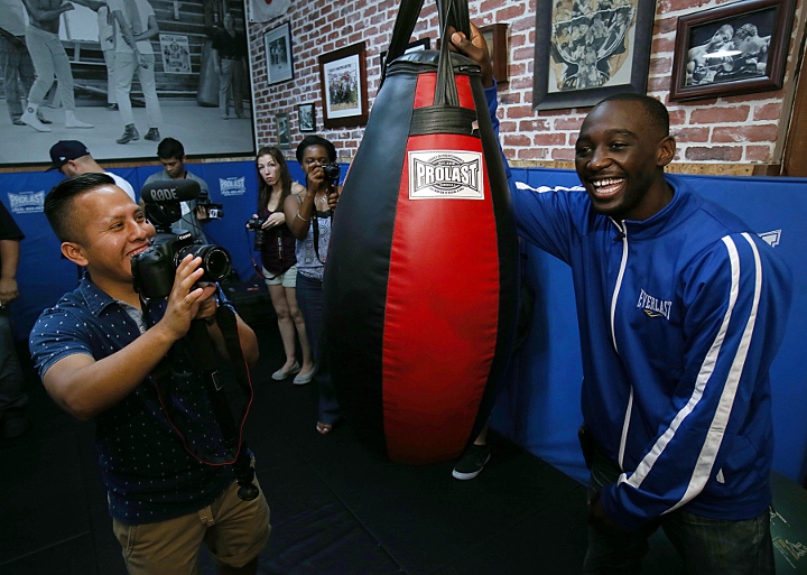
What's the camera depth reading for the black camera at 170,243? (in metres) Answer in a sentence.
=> The black camera at 170,243 appears at a camera distance of 1.18 m.
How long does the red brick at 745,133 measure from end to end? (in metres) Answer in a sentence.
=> The longest side of the red brick at 745,133 is approximately 0.20 m.
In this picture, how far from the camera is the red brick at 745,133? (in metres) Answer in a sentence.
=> Relative to the camera, the red brick at 745,133 sits at a depth of 1.78 m.
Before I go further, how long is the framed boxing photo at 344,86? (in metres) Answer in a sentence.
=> A ruler laid along the framed boxing photo at 344,86 would read about 0.49 m.
